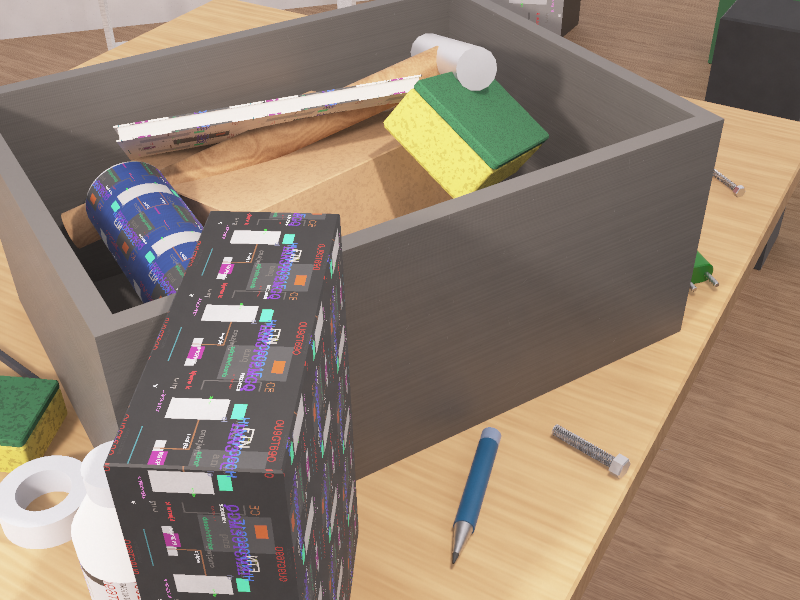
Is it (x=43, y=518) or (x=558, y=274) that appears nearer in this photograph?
(x=43, y=518)

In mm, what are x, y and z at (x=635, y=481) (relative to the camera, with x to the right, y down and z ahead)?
(147, 113, 603)

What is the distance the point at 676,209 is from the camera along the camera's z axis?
62.5cm

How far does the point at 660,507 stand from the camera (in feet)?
5.266

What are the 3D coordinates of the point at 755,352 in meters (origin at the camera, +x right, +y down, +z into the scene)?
(0.704, 0.104, 1.917)

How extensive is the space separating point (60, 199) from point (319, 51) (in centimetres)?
22.7

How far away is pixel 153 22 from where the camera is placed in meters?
3.357

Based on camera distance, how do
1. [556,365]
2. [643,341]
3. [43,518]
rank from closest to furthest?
1. [43,518]
2. [556,365]
3. [643,341]

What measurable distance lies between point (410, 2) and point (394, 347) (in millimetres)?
353

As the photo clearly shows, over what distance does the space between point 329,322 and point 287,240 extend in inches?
1.58

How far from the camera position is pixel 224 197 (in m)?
0.593

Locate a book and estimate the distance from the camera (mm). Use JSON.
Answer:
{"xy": [252, 117], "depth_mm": 576}

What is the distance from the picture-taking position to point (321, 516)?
1.315ft

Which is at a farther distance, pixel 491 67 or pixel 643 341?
pixel 643 341

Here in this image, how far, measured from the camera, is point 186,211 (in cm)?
56.6

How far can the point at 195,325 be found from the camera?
0.368 meters

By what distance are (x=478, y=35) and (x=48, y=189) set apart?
1.161 ft

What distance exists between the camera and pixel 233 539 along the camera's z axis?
1.083 feet
